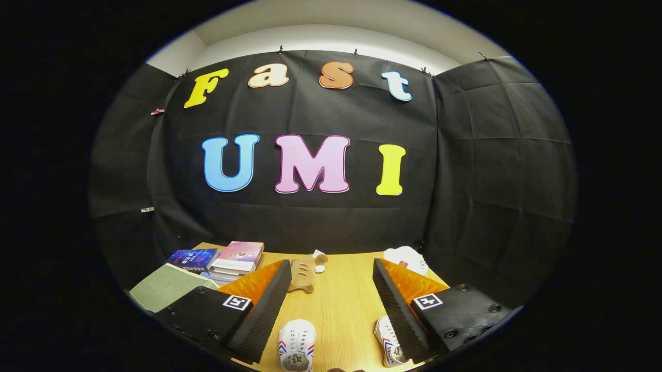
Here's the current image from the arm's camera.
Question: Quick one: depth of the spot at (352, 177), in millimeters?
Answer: around 837 millimeters

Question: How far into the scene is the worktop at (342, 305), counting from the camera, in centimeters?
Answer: around 40.9 centimeters

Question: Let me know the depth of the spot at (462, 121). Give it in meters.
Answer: around 0.710 meters

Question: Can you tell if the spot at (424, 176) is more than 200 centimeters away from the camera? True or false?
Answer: false

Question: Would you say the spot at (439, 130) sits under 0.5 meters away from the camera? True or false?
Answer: false

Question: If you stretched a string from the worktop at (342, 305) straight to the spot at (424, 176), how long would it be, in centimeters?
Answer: around 87.5 centimeters

